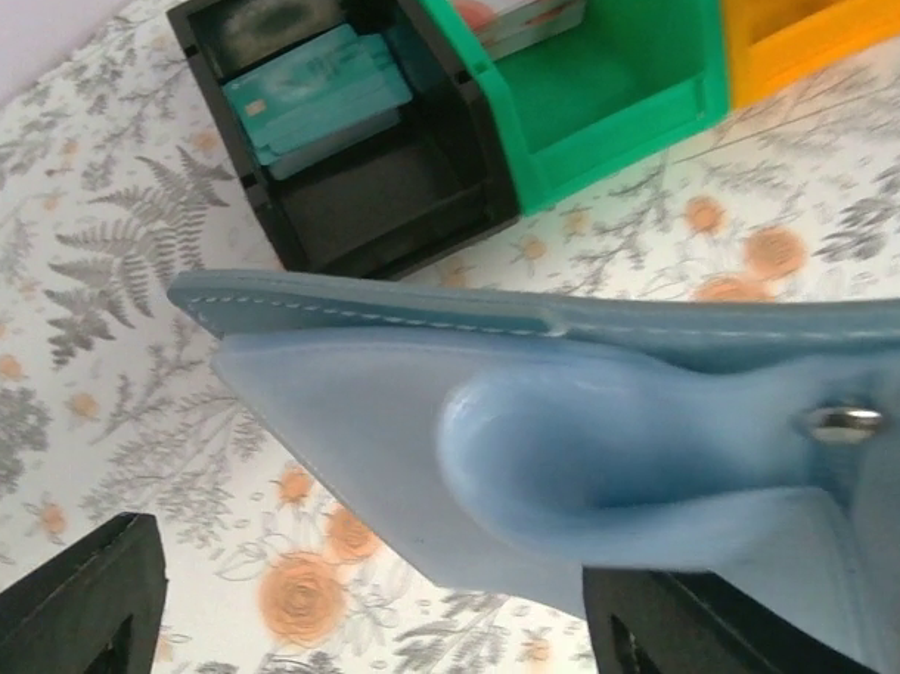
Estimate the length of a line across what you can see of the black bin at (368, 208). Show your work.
Actual size ≈ 11.8 cm
Opposite edges: (234, 164), (462, 63)
Size in the image = √((462 − 234)² + (164 − 63)²) = 249 px
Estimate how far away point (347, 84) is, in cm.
37.6
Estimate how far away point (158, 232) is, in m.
0.392
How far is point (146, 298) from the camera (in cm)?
37.8
